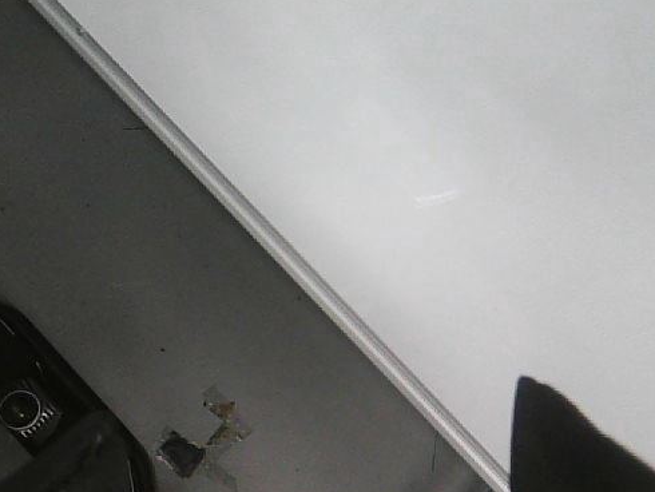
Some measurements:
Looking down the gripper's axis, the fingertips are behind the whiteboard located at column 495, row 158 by 8.6 in.
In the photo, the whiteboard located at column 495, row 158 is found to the right of the gripper.
